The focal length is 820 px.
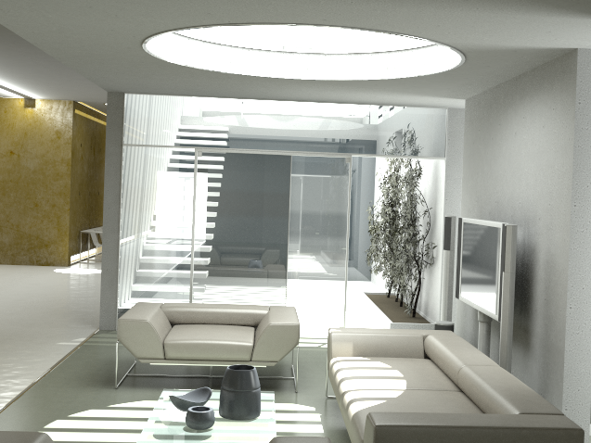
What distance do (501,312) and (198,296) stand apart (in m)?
4.36

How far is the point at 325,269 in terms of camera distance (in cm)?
946

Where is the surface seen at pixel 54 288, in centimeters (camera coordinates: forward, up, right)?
(1299, -105, -376)

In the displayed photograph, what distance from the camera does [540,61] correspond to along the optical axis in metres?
6.12

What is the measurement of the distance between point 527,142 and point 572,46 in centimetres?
119

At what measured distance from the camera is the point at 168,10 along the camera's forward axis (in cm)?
492

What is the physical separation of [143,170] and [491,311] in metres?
4.51

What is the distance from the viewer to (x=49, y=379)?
22.9ft

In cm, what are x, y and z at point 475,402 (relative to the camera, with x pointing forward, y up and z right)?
(482, -107, 106)

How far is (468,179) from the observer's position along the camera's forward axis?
27.5 ft

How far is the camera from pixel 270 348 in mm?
6738

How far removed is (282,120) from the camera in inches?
371

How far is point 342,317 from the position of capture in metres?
9.49

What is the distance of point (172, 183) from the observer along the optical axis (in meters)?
9.40

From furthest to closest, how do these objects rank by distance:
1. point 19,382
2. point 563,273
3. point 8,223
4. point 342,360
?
point 8,223, point 19,382, point 342,360, point 563,273

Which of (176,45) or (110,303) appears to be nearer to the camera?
(176,45)

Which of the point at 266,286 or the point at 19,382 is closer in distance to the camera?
the point at 19,382

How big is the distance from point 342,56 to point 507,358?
315 centimetres

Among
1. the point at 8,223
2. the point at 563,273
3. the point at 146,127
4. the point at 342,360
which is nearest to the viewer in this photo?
the point at 563,273

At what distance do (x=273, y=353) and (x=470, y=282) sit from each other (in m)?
1.91

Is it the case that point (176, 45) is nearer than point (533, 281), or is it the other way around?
point (533, 281)

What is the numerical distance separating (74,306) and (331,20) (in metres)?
7.35

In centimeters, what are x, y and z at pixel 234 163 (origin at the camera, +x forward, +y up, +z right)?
(938, 66, -69)
